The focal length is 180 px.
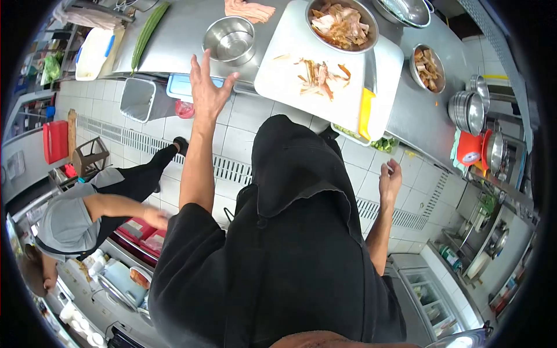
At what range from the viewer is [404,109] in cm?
44.5

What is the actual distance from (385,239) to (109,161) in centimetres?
266.0

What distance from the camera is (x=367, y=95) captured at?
40.0 centimetres

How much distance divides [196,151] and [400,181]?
0.533m

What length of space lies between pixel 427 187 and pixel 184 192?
7.182ft

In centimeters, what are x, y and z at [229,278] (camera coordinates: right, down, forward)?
(-5.1, 12.2, 17.4)

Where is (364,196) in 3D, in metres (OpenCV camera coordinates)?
(0.822, 0.219, 1.457)

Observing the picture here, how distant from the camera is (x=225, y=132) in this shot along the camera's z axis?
1.364 meters

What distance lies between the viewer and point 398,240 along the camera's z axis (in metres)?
1.636

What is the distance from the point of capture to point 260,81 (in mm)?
430

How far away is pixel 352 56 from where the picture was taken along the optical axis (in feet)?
1.260

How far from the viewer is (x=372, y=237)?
397mm

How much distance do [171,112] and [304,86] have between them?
1.041m

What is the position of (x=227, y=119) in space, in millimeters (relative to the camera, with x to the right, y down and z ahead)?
(-361, -415, 1318)

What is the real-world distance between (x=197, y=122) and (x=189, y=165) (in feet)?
0.326

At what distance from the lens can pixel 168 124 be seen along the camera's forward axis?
136.7cm

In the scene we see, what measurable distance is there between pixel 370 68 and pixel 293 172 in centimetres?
37.4

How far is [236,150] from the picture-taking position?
54.99 inches
